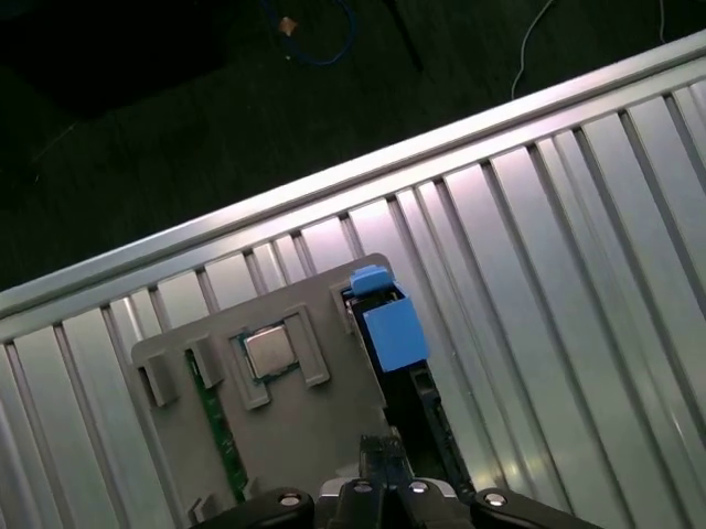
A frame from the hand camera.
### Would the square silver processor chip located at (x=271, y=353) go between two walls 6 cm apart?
Yes

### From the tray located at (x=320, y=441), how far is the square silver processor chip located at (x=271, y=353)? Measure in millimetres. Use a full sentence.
Taking depth into account, the tray located at (x=320, y=441) and the square silver processor chip located at (x=271, y=353) are 75 mm apart.

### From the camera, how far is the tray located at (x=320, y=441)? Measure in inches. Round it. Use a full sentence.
Seen from the camera, the tray located at (x=320, y=441) lies at a depth of 13 in.

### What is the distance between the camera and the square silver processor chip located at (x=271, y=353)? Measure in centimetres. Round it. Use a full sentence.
The camera is separated from the square silver processor chip located at (x=271, y=353) by 32 cm.

